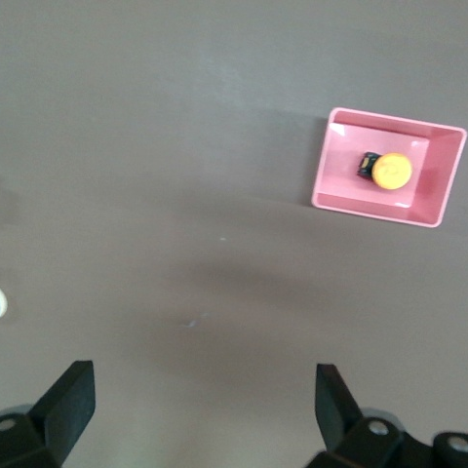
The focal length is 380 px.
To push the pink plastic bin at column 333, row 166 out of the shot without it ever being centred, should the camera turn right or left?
left

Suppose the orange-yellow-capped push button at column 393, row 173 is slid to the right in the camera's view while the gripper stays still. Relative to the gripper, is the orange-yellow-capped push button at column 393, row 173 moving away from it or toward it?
away from it

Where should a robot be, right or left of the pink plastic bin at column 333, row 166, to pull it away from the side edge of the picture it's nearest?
left

